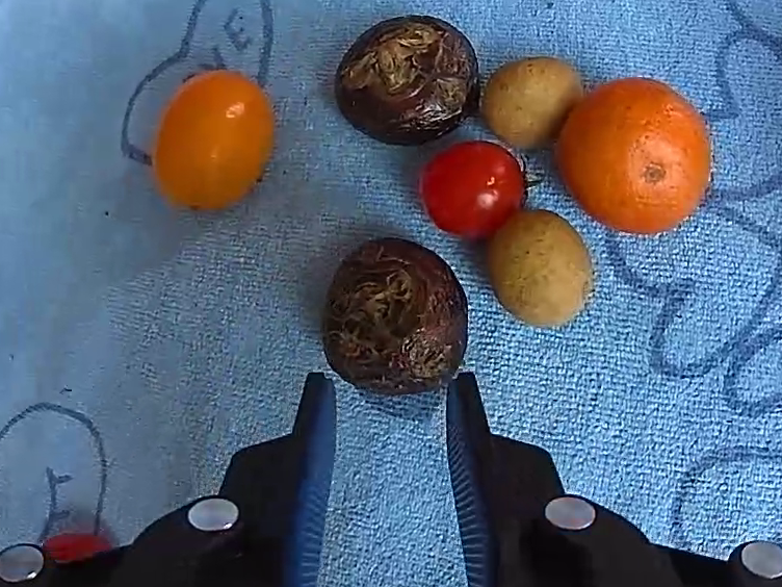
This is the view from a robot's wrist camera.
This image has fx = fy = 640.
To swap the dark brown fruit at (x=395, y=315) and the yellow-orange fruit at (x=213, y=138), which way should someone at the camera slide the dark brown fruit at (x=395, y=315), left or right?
Left
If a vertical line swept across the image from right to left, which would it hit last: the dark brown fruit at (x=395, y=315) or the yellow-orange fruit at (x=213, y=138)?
The yellow-orange fruit
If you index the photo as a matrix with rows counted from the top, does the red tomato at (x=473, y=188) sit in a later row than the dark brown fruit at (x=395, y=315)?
No
